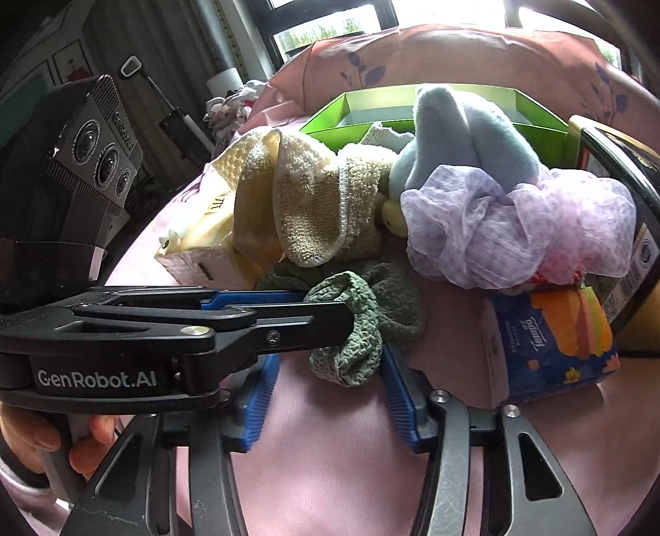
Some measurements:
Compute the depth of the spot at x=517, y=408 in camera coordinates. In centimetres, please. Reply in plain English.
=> About 6.2 centimetres.
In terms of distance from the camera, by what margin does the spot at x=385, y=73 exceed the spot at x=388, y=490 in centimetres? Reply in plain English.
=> I'd say 34.0 centimetres.
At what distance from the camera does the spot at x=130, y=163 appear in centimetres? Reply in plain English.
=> Looks like 9.9 centimetres.
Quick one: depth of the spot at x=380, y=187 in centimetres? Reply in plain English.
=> Around 13.9 centimetres.
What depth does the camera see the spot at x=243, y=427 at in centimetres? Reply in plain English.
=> Maybe 6.6 centimetres.
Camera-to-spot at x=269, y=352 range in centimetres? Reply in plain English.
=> 8.3 centimetres.
